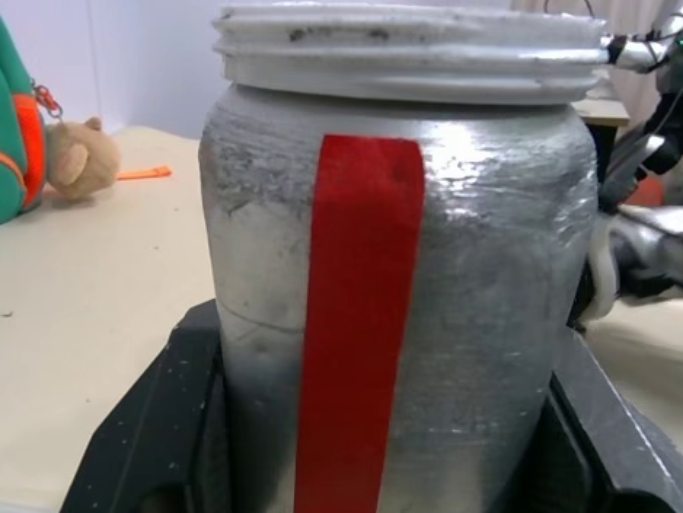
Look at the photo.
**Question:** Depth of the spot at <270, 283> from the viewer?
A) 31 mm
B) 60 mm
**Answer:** B

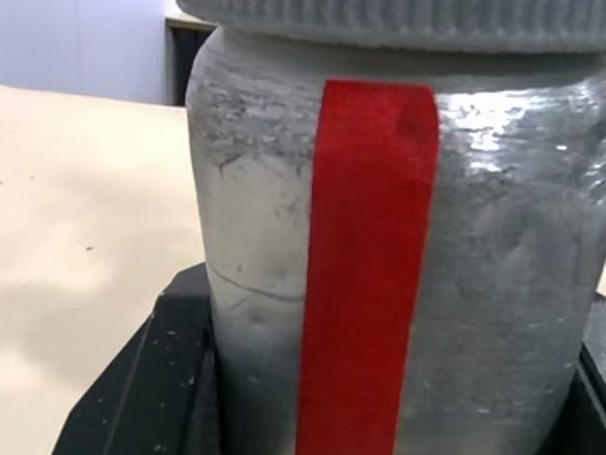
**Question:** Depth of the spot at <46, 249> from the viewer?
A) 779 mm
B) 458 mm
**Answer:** B

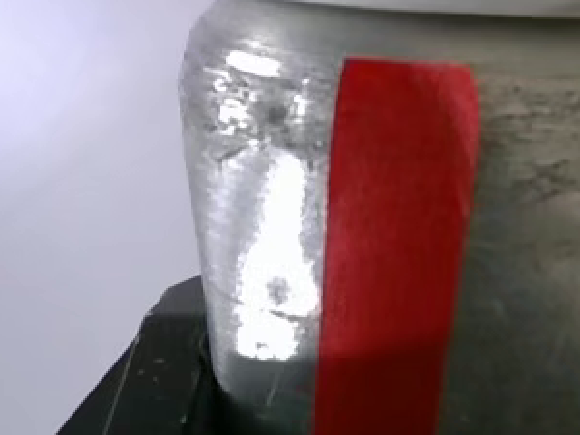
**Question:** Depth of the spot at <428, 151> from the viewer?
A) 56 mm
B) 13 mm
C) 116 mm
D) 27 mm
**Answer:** A

